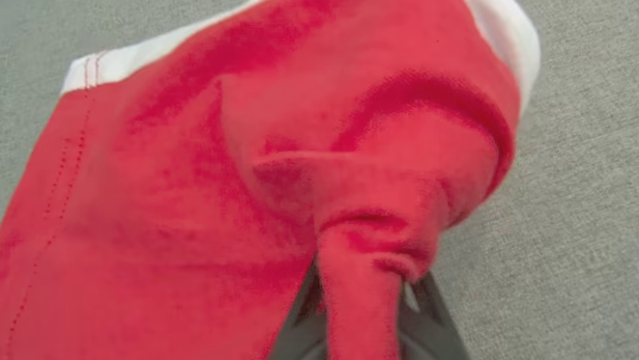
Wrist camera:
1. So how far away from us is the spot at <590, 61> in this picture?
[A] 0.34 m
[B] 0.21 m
B
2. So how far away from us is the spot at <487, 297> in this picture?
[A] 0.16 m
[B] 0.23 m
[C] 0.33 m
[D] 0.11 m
A
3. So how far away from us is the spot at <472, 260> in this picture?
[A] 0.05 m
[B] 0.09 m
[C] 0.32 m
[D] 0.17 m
D
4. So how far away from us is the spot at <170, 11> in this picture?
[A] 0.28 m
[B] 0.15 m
A
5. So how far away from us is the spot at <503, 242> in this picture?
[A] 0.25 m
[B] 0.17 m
B
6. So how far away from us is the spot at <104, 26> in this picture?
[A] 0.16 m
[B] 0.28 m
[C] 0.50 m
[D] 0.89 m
B
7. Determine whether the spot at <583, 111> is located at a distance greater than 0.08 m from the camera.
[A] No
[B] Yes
B
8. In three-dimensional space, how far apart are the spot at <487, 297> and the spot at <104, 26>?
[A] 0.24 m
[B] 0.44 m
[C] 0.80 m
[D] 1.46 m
A
